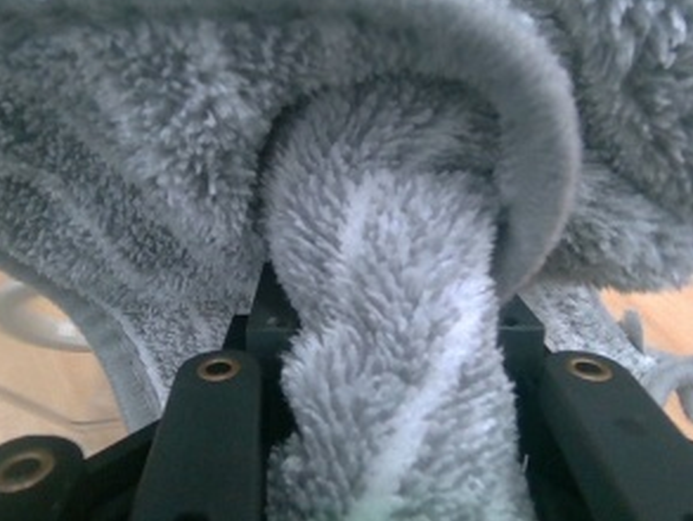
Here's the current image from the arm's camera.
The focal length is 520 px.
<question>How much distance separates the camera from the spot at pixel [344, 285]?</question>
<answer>~74 millimeters</answer>
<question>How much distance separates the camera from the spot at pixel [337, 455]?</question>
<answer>~66 millimeters</answer>
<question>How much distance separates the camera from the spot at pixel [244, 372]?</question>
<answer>~73 millimeters</answer>
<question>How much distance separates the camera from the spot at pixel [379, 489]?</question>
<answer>~64 millimeters</answer>
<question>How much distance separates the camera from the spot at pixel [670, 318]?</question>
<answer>~244 millimeters</answer>
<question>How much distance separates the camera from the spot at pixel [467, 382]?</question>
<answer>~70 millimeters</answer>
